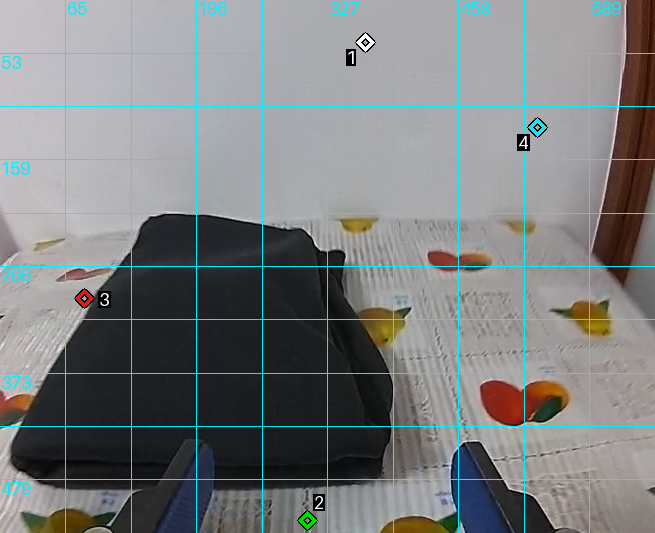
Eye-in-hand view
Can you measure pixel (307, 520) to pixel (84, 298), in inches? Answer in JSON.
{"estimate_in": 15.0}
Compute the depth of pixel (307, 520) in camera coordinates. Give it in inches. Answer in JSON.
{"estimate_in": 10.5}
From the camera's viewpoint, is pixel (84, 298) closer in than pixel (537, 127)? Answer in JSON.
{"estimate": true}
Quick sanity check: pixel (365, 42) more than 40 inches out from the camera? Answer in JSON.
{"estimate": false}
